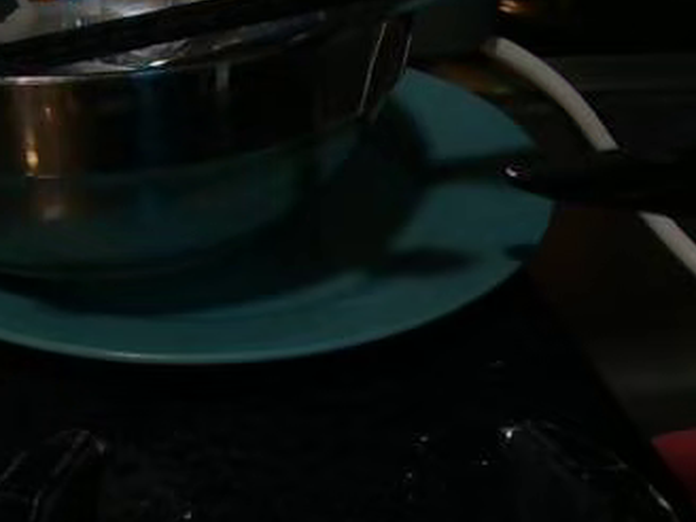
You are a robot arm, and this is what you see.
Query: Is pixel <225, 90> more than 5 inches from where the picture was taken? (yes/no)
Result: yes
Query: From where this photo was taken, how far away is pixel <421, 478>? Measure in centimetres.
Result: 18.3 centimetres
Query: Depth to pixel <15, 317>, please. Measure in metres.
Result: 0.197 metres
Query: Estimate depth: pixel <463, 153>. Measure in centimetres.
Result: 28.7 centimetres
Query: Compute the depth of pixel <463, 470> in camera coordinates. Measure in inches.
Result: 7.4 inches
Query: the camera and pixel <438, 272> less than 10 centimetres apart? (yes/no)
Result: no
